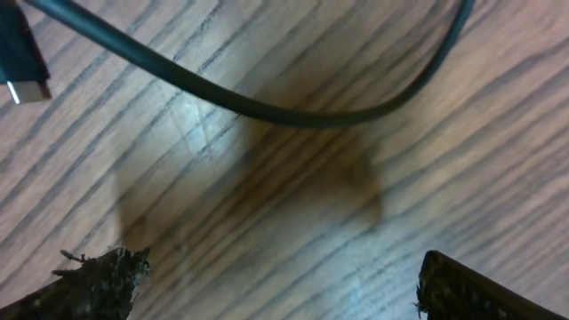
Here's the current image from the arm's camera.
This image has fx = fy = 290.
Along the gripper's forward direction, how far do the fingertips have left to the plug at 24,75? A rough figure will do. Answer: 1in.
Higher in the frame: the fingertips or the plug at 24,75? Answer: The plug at 24,75.
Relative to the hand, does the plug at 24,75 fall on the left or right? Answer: Left.
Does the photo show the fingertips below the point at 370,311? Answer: No.
